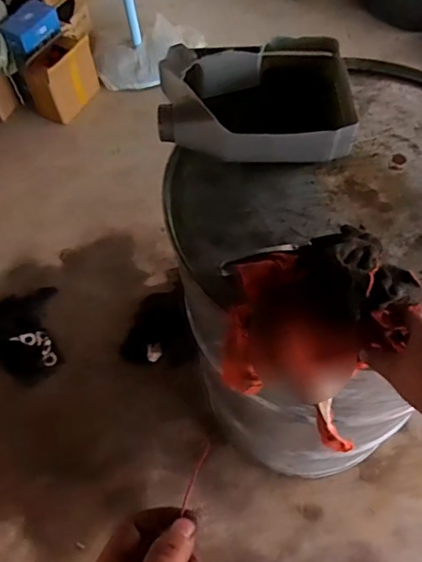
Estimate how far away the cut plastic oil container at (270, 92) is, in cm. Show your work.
Endpoints: (158, 106), (355, 106)
Real size ≈ 30.5 cm
Size in pixels = 355 − 158 = 197 px
Focal length ≈ 480 px
Depth = focal length × real size / size in pixels = 480 × 30.5 / 197 = 74.3 cm
